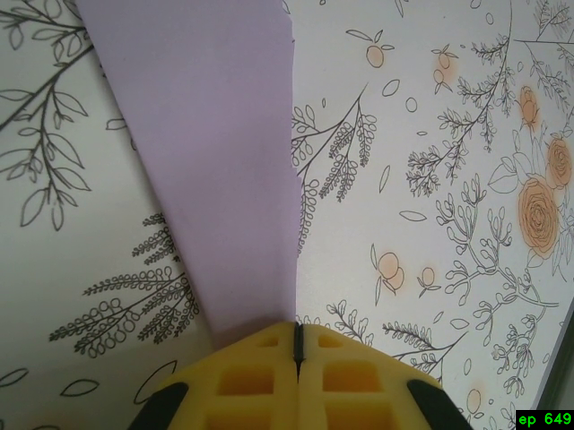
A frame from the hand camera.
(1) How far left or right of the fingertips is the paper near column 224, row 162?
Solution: 19 millimeters left
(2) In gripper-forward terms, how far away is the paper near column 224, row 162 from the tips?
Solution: 17 millimeters
